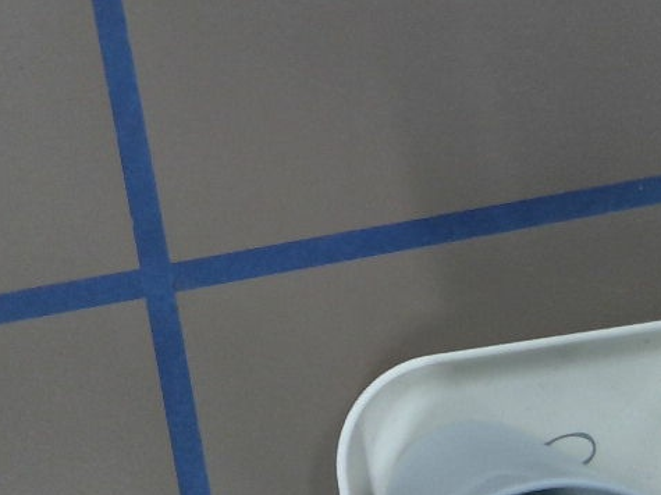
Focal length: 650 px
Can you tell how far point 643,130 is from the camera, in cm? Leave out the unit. 23
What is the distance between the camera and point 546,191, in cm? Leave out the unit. 23
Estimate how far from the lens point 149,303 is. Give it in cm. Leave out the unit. 22
